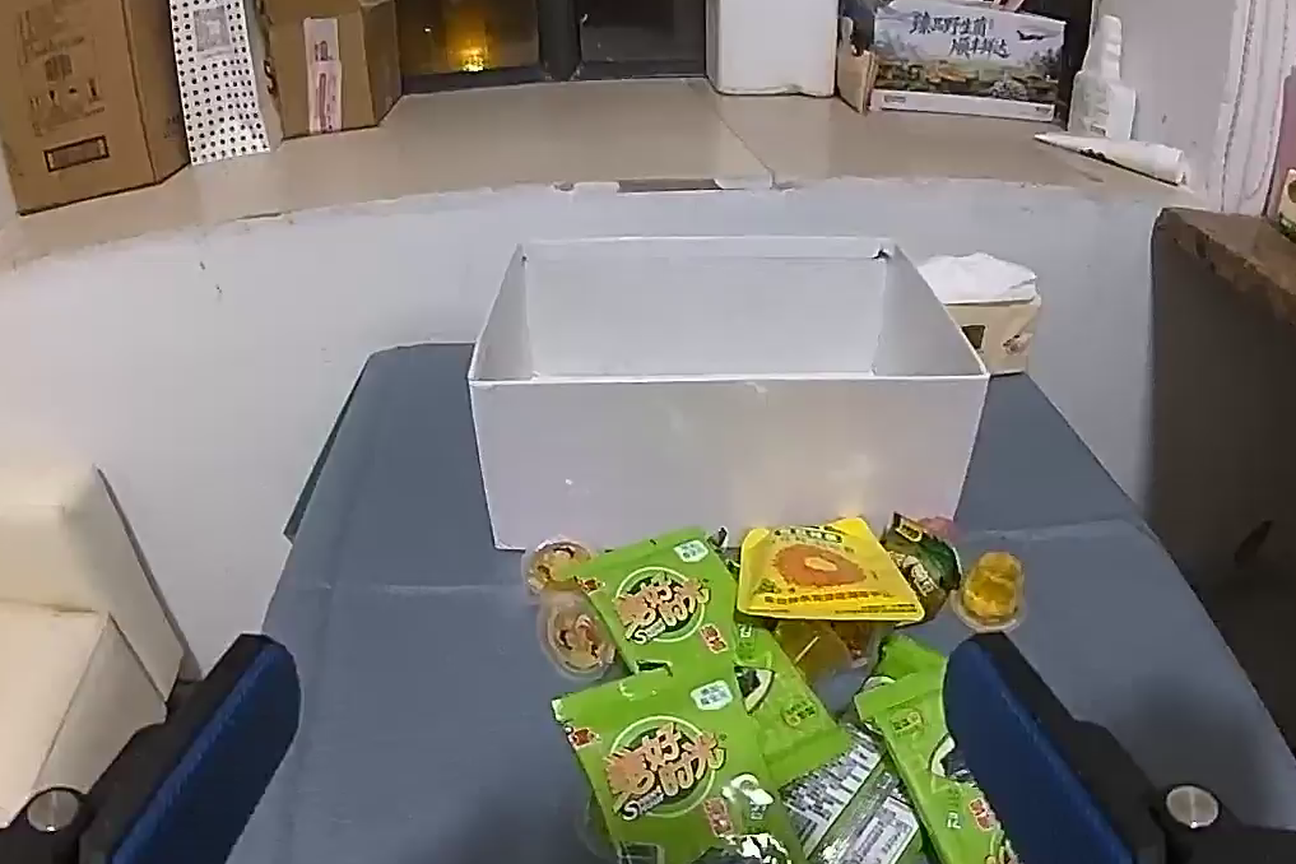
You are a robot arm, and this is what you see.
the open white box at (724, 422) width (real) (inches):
11.1
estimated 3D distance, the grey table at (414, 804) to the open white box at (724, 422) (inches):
9.9
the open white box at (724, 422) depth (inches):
16.4
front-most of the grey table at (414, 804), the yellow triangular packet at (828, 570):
grey table
